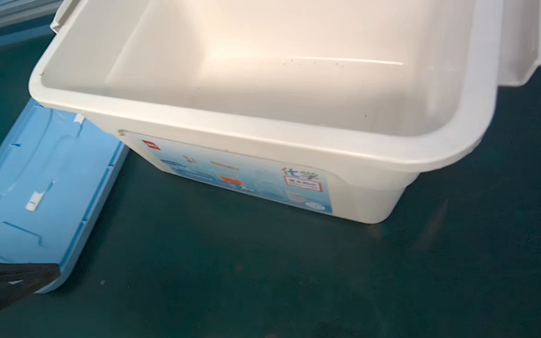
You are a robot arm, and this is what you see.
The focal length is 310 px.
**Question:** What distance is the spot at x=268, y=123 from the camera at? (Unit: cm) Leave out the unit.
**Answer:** 17.1

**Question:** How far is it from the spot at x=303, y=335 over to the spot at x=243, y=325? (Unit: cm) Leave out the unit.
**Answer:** 5.7

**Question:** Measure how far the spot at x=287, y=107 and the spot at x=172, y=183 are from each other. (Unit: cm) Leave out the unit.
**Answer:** 16.7

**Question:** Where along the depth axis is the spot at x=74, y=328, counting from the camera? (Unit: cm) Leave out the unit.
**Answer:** 32.3

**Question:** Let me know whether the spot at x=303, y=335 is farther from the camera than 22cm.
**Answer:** Yes.

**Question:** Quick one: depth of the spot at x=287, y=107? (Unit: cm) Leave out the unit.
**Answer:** 38.2

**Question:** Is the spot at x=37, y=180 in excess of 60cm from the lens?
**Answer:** No.

